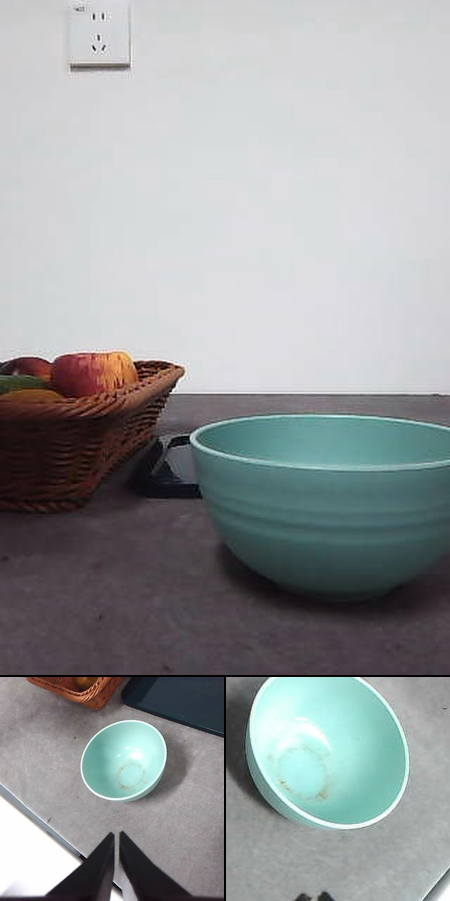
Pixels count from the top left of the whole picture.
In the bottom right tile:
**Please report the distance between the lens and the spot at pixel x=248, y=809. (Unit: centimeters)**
32.2 centimeters

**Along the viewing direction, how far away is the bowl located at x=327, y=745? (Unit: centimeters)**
37.0 centimeters

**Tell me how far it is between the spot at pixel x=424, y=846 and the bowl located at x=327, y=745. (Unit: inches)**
4.6 inches

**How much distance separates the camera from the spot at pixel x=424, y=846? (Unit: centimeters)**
38.8 centimeters

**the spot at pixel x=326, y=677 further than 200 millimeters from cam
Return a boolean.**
True

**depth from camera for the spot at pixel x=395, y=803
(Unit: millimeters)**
321 millimeters

